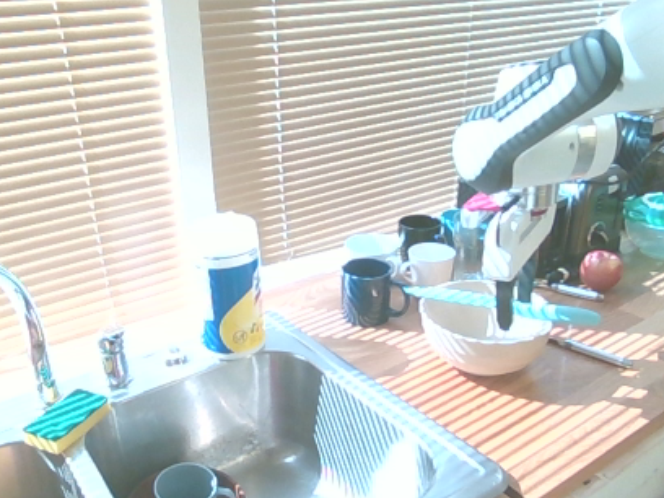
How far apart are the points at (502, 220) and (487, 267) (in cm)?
6.3
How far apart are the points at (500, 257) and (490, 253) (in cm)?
1.3
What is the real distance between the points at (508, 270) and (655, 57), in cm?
33.9
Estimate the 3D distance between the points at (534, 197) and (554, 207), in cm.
13.1
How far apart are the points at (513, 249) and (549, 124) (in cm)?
23.6
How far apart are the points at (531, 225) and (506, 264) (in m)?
0.095
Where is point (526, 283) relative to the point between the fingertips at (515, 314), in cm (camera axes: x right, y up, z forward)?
2.2, 4.4, 1.4
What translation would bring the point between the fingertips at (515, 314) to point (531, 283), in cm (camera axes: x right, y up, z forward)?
2.7, 4.4, 1.0
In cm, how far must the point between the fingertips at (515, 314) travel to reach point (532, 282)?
5.5
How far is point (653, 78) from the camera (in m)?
0.499
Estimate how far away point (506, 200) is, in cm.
79.7
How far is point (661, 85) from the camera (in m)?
0.499
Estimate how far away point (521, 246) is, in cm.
80.9
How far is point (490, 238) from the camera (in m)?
0.785
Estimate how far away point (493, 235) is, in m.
0.774
